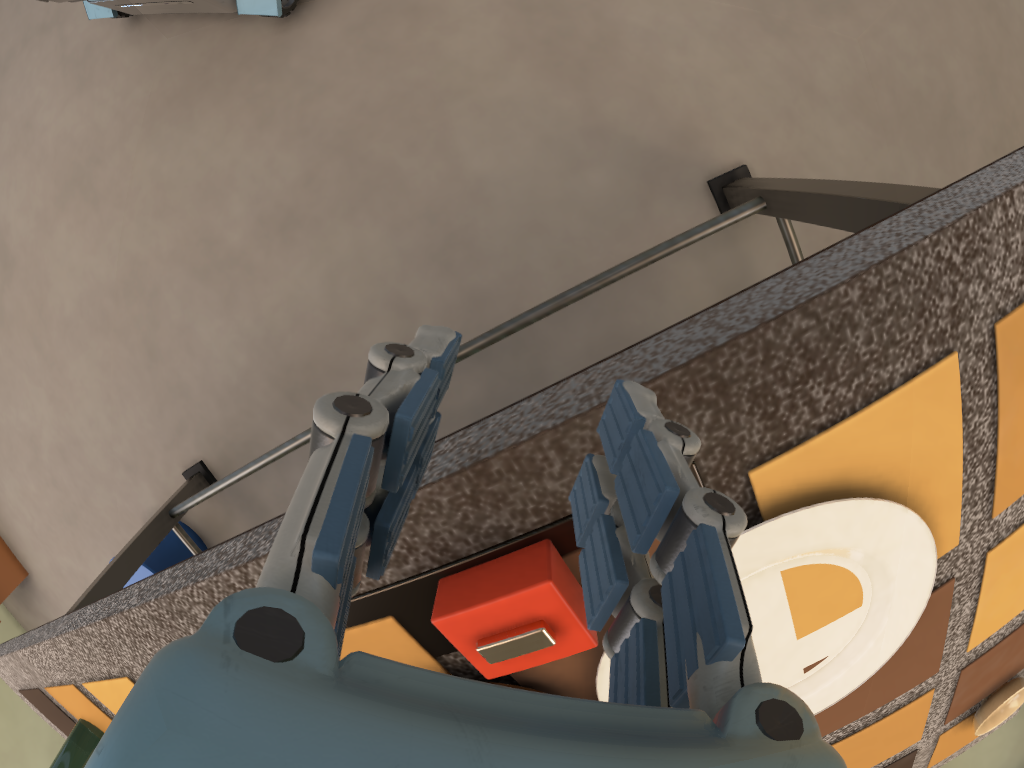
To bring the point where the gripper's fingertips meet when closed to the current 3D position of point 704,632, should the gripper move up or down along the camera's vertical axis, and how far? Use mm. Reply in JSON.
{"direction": "down", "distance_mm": 20}

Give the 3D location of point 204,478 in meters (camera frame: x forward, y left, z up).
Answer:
(1.159, 0.807, -0.248)

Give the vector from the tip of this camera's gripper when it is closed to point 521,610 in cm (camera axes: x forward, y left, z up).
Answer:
(9.0, -0.3, -9.3)

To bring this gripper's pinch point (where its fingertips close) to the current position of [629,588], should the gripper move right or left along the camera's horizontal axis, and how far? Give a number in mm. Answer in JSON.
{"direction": "right", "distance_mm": 28}

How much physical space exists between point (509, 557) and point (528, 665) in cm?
6.6

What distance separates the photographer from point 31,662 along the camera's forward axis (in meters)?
0.412

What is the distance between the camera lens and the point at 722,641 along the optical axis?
0.213ft

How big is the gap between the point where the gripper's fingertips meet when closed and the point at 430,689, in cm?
10.1

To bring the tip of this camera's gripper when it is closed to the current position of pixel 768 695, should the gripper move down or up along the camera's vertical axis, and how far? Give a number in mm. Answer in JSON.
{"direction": "down", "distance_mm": 22}

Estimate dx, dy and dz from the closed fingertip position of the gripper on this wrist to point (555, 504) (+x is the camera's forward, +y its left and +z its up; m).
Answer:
(0.110, -0.021, -0.043)

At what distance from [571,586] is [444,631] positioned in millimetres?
71

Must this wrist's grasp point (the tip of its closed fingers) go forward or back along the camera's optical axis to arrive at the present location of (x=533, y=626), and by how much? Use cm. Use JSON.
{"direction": "forward", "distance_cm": 8.8}

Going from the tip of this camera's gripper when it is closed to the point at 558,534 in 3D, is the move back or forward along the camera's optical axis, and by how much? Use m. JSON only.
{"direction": "forward", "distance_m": 0.113}

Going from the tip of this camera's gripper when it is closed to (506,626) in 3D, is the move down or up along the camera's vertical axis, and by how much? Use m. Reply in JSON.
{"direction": "down", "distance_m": 0.105}

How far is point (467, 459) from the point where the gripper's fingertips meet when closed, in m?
0.115

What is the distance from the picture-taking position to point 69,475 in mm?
1219

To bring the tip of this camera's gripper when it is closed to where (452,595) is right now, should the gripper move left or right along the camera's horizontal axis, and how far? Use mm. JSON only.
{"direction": "left", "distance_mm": 33}

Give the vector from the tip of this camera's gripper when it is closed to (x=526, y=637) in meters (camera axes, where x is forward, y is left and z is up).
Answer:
(0.087, -0.006, -0.107)

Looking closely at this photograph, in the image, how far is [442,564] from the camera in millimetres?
275

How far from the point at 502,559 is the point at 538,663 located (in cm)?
6.5
